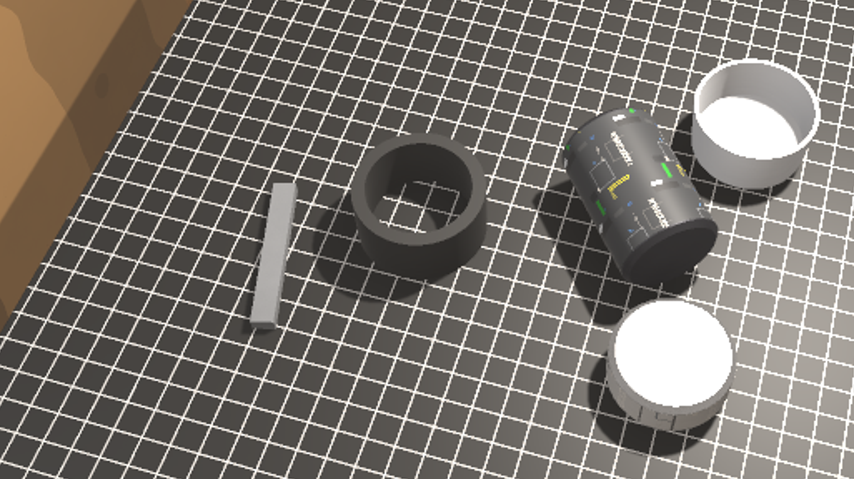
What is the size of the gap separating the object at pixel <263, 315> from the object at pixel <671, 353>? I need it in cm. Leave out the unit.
23
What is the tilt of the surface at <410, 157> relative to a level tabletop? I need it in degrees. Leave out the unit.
90
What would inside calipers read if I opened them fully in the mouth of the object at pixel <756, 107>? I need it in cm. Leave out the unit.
9
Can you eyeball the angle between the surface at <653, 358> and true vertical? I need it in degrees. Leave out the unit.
90
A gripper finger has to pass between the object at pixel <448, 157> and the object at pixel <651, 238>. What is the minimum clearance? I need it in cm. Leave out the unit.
6
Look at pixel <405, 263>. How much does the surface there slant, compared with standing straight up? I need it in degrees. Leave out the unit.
0
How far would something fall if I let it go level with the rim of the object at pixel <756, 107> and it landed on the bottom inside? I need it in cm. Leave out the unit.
4
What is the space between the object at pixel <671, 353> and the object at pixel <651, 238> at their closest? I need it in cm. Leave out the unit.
2
